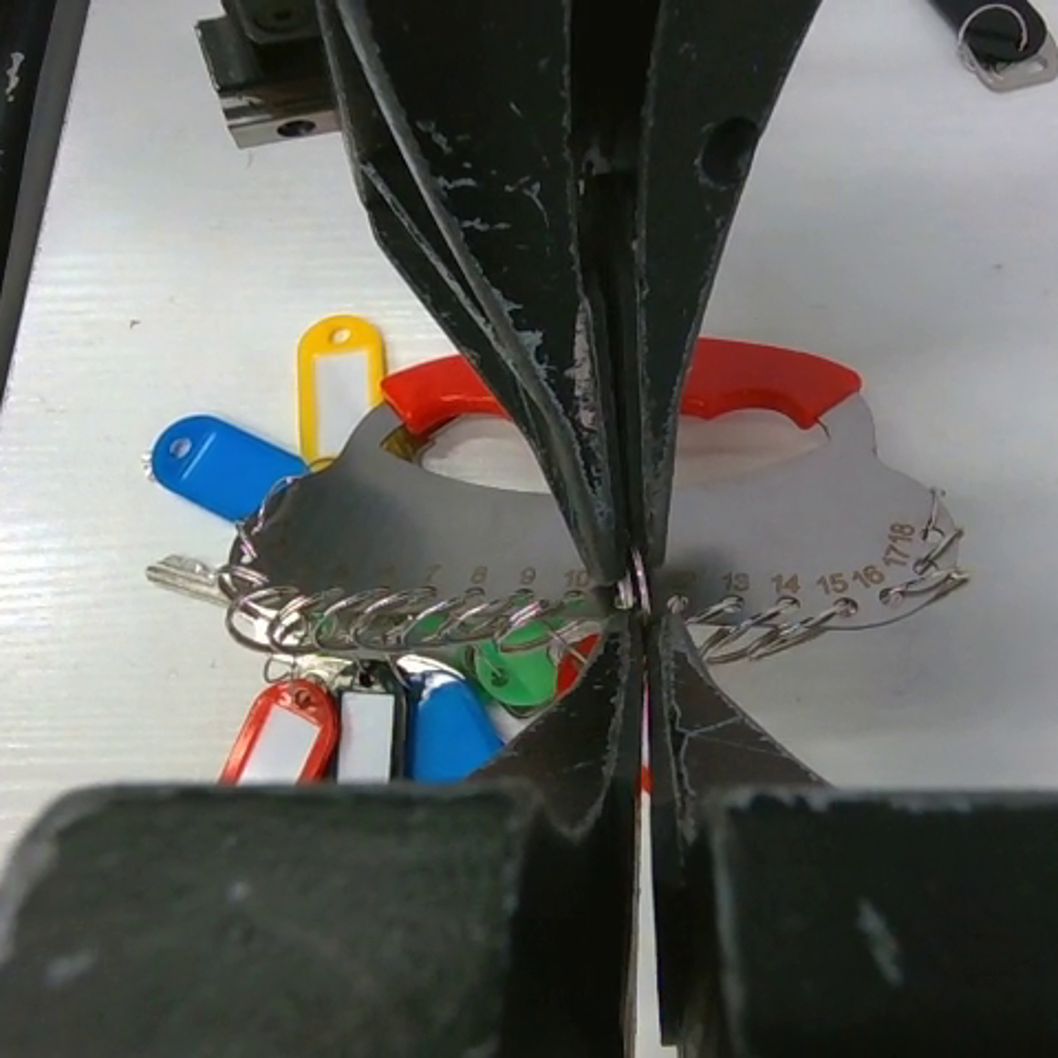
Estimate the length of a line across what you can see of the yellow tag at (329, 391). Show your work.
True size: about 2.2 cm
Opposite edges: (298, 391), (380, 391)
Apparent size = 380 - 298 = 82 px
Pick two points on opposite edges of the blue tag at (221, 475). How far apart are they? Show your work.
True size: about 2.2 cm
Opposite edges: (207, 507), (244, 429)
Apparent size = sqrt((244 - 207)^2 + (507 - 429)^2) = 86 px
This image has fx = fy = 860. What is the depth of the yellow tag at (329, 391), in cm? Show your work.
Distance = focal length * true size / apparent size = 860 * 2.2 / 82 = 23.1 cm
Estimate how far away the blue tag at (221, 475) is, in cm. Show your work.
Distance = focal length * true size / apparent size = 860 * 2.2 / 86 = 22.0 cm
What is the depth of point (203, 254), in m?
0.24
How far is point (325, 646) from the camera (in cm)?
17.1
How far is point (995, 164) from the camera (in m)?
0.23
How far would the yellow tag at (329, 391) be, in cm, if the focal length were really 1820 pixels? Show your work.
Distance = focal length * true size / apparent size = 1820 * 2.2 / 82 = 48.8 cm
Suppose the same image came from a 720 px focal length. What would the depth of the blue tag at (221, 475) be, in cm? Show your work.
Distance = focal length * true size / apparent size = 720 * 2.2 / 86 = 18.4 cm
